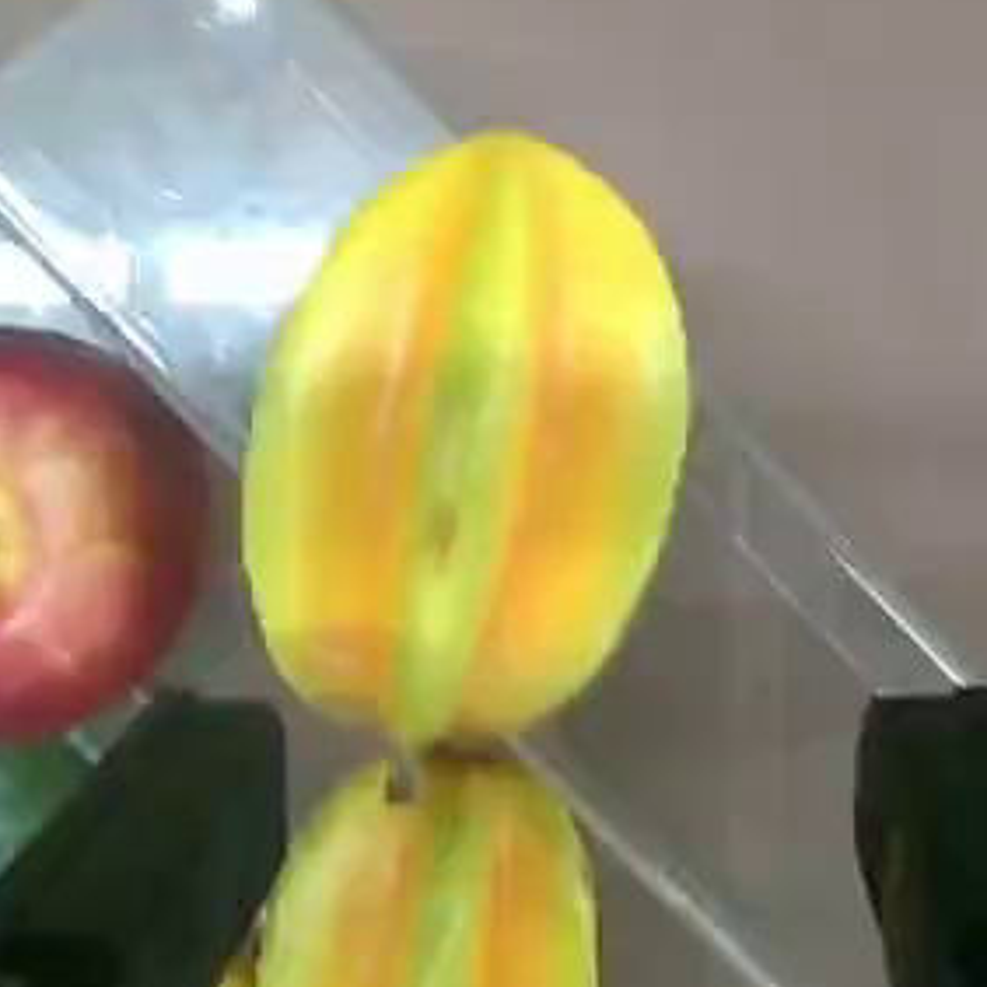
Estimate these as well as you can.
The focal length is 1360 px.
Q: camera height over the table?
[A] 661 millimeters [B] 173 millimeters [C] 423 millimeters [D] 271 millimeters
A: C
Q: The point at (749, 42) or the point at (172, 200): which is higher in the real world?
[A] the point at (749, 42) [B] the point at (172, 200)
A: B
